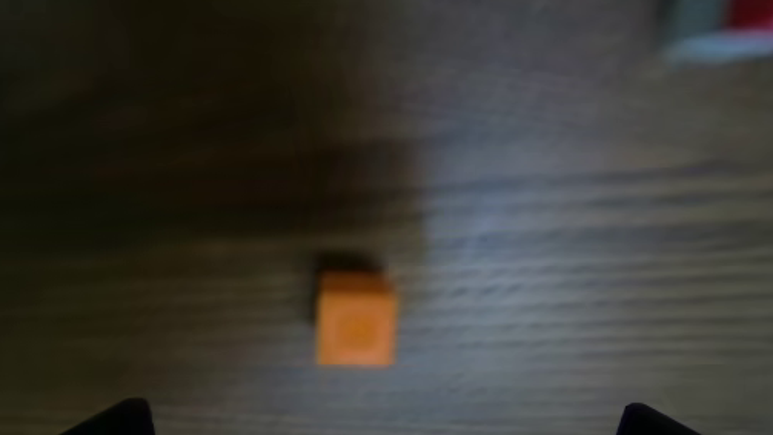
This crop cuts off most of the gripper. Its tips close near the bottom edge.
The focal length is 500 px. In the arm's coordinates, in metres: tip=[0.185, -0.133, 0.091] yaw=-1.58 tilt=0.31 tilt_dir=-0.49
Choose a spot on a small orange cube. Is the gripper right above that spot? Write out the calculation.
Small orange cube: pixel (355, 300)
Spot straight below the gripper: (351, 307)
Error right in the image ≈ 0.002 m
Error up in the image ≈ 0.002 m
Image right, in the arm's axes = (cos(yaw), sin(yaw)) = (cos(-1.58), sin(-1.58)) = (-0.009, -1.000)
Image up, in the arm's axes = (-sin(yaw), cos(yaw)) = (1.000, -0.009)
Move = error right × image right + error up × image up = 0.002 × (-0.009, -1.000) + 0.002 × (1.000, -0.009) = (0.002, -0.002) m
Target = tip + move = (0.185, -0.133) + (0.002, -0.002) = (0.187, -0.135) m
Distance to move = √(0.002² + (-0.002)²) = 0.003 m
Lined up (within 0.02 m)? 0.003 < 0.02, so yes
